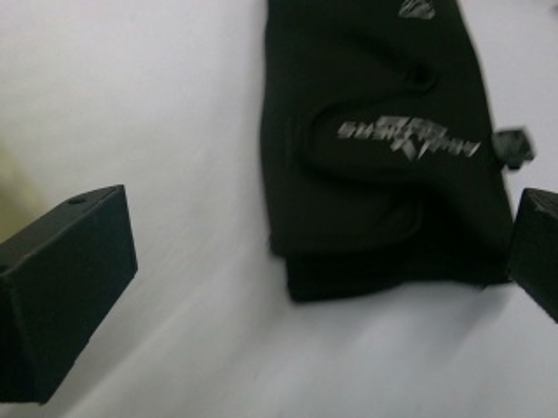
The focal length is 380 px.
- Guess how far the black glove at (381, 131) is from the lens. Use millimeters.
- 132 mm.
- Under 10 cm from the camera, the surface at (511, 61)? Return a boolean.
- False
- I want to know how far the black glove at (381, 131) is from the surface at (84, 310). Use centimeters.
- 10.5 cm.
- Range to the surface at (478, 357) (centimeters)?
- 13.7 cm.
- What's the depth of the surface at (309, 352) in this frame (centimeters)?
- 13.5 cm.
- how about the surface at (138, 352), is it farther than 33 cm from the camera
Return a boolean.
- False
